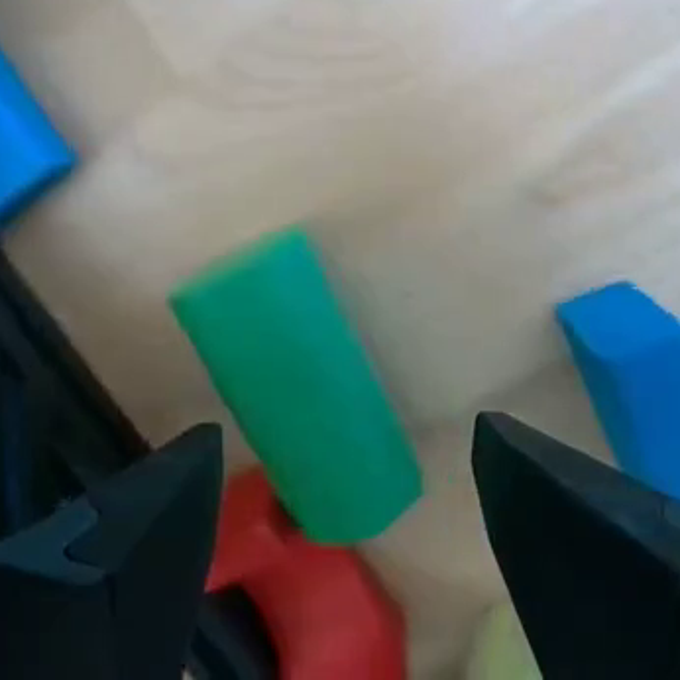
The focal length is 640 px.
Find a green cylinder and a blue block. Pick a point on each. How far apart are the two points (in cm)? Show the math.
Green cylinder: pixel (274, 339), depth ≈ 12.7 cm
Blue block: pixel (627, 339), depth ≈ 11.9 cm
Offset across the image ≈ 6.7 cm
Depth offset = 12.7 - 11.9 = 0.8 cm
Straight-line distance = √(offset across the image² + depth offset²) = √(6.7² + 0.8²) = 6.7 cm
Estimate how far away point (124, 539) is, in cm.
6.2
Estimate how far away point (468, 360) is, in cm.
15.2
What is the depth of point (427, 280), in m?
0.146
